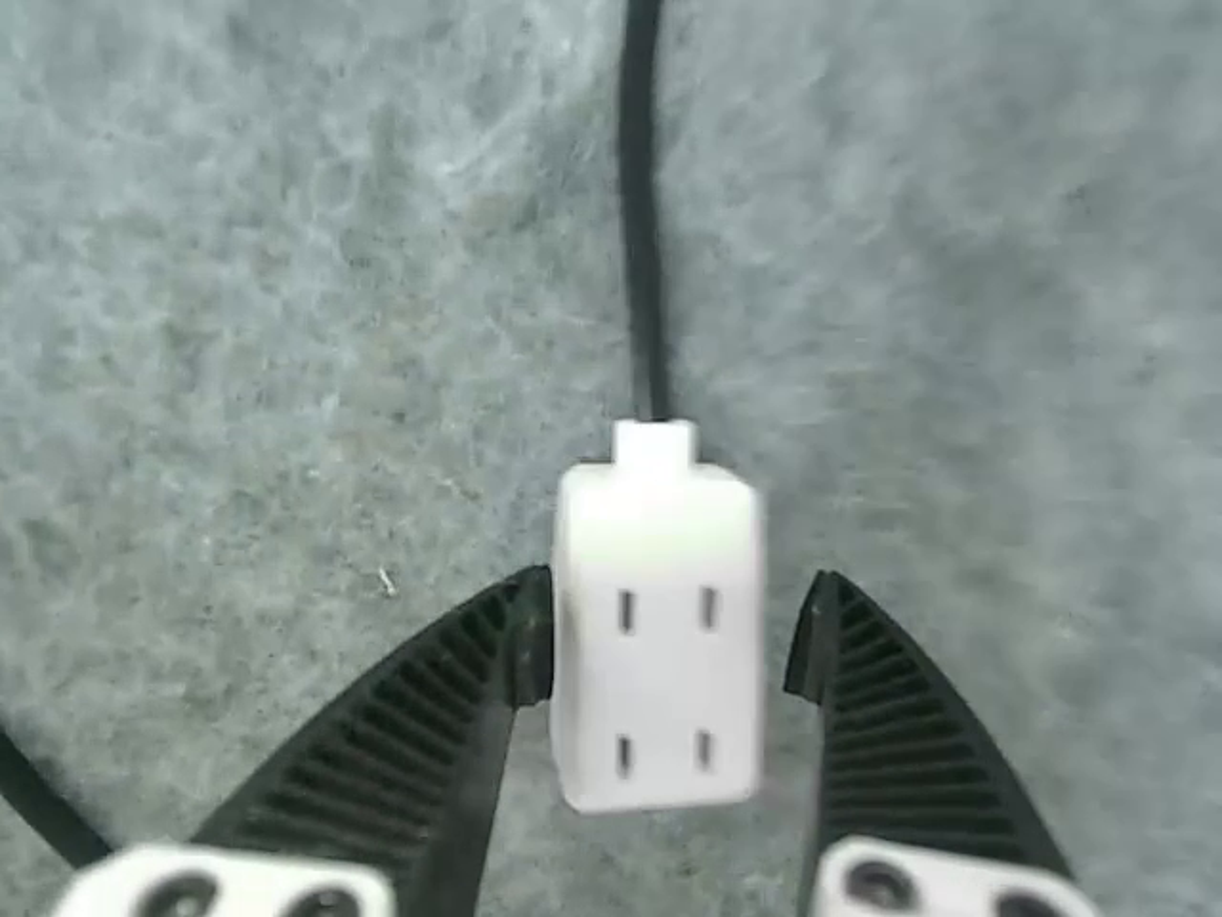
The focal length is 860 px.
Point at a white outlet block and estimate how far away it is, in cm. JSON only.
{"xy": [659, 652], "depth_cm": 12.3}
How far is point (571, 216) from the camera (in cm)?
13.0
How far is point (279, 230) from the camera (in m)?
0.123
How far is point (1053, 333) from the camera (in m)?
0.149
